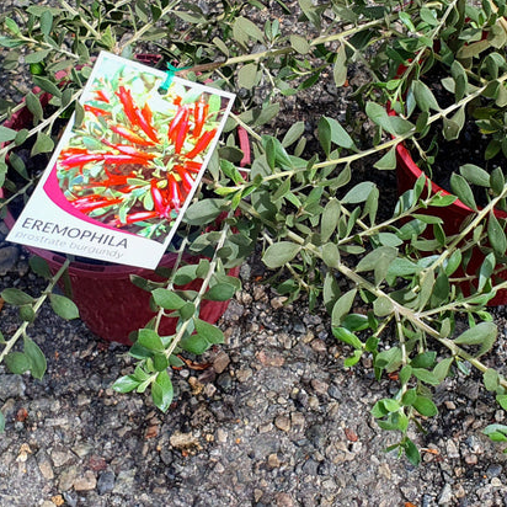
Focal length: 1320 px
**Question:** How wide should I open the fingers to get around the green plant label tag at column 124, row 164? Tell me briefly.
**Answer:** 7.2 cm wide.

**Question:** From end to end, how long is the green plant label tag at column 124, row 164? Tell me briefly.
**Answer:** I'd say 10.9 cm.

**Question:** Q: distance between the red plastic pot at column 115, row 281 and the green plant label tag at column 124, row 164? Tell me briefly.
**Answer:** I'd say 9.1 cm.

